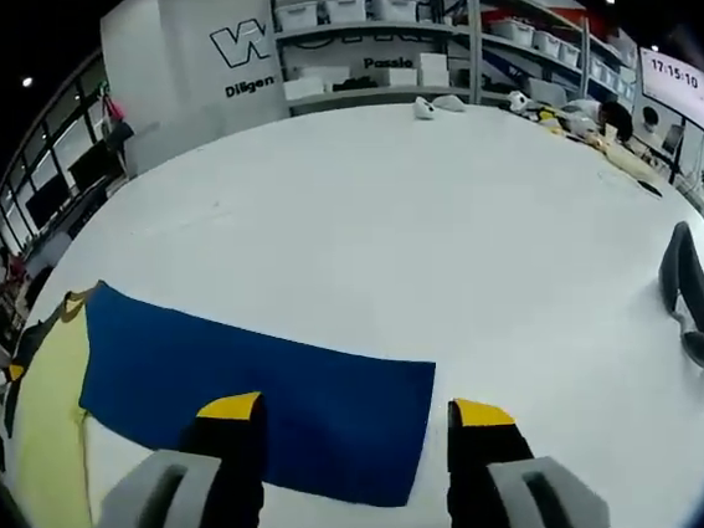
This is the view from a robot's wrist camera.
1. In terms of distance from the camera, by what margin does the surface at (467, 90) exceed the surface at (479, 193)? Report lengths in mm.
1339 millimeters
2. Is the camera closer to the surface at (339, 127) than to the surface at (347, 405)?
no
3. Checking: how far is the surface at (436, 174) from my camera right now? Report lengths in mm.
336 millimeters
4. Which is farther away in this picture, the surface at (296, 287) or the surface at (496, 87)?
the surface at (496, 87)
5. How far is the surface at (467, 90) located from the surface at (296, 287)? Report lengths in mm.
2247 millimeters
